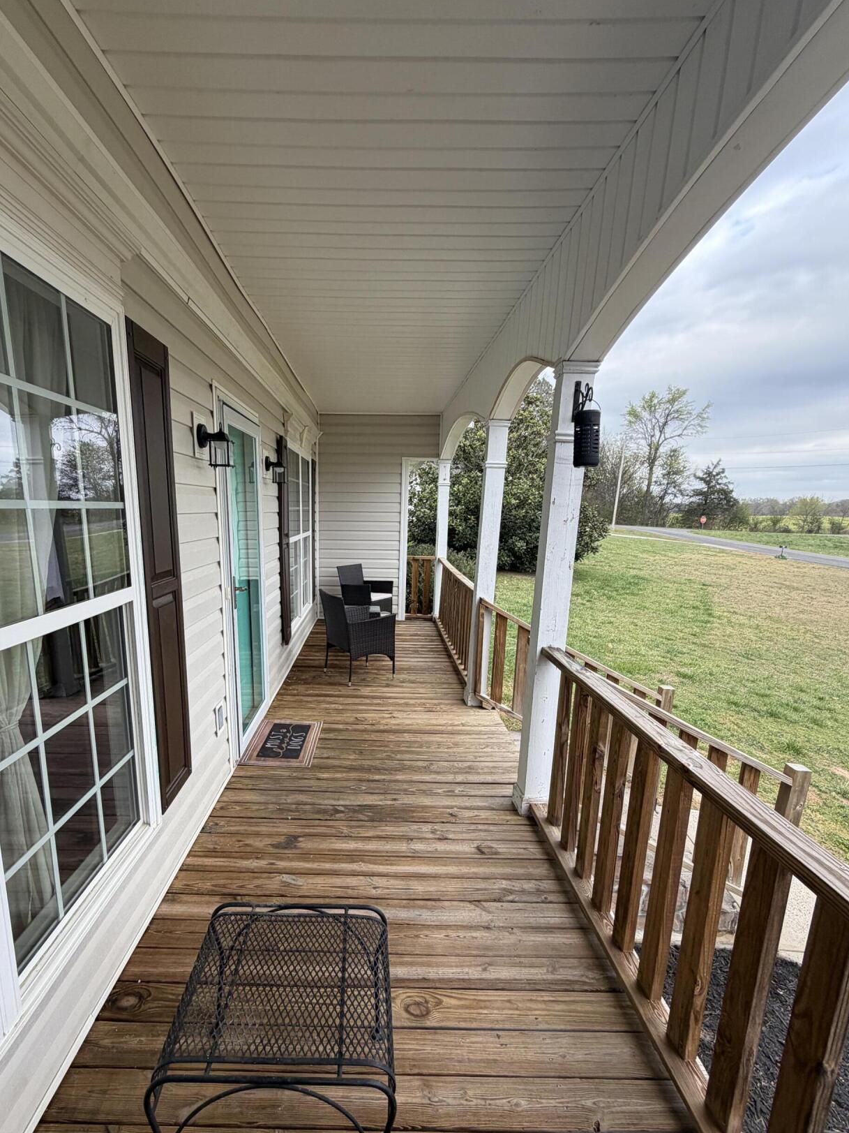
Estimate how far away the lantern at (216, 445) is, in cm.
257.3
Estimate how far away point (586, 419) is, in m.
2.30
